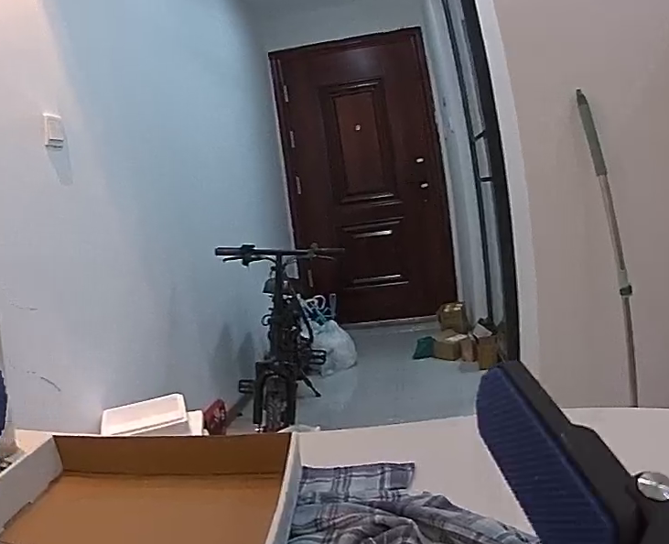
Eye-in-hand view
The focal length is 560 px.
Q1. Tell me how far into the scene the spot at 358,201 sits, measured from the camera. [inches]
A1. 167.5 in

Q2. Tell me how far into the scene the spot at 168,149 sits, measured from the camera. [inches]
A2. 86.3 in

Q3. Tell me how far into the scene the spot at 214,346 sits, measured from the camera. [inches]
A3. 100.0 in

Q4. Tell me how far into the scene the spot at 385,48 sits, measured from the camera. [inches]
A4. 159.9 in

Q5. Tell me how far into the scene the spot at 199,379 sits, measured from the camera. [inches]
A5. 91.3 in

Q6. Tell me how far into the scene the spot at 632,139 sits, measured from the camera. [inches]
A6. 55.4 in

